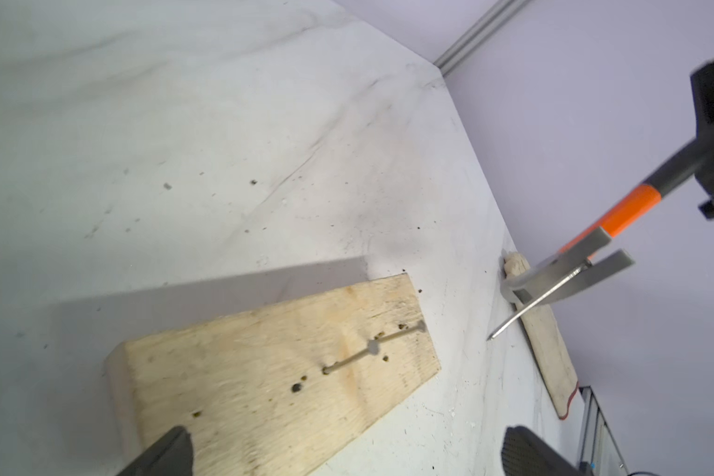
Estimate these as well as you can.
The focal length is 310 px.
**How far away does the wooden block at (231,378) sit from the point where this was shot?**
Roughly 14.2 centimetres

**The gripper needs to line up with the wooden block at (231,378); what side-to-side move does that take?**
5.5 centimetres to the left

